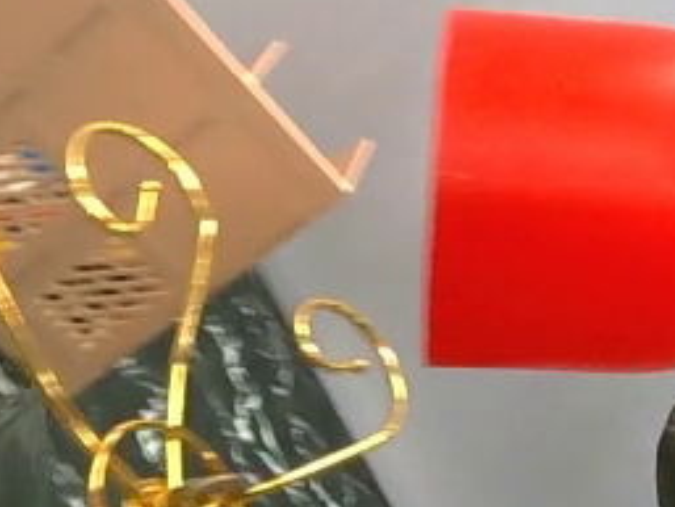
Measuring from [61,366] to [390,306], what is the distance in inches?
14.35

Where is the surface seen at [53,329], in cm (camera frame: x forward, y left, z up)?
(67.5, 18.5, -5.0)

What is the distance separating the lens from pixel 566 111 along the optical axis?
198 mm

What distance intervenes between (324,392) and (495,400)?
0.515 ft

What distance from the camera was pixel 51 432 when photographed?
687 millimetres

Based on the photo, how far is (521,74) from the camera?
20.4 cm

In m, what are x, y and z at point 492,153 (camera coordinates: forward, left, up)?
(0.193, -0.029, 0.018)

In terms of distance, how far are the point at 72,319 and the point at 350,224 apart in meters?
0.369

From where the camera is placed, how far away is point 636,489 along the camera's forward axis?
878 mm

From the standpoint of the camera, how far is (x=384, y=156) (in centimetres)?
95.8

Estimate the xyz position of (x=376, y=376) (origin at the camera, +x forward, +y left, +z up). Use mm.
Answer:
(976, -38, -118)

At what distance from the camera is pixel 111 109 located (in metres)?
0.584

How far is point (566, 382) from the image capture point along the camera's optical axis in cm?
89.8

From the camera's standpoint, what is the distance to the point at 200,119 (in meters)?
0.575

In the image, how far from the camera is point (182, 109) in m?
0.574

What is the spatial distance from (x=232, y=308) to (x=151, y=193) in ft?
1.122

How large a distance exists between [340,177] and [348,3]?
429 mm

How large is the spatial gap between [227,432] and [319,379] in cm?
15.9
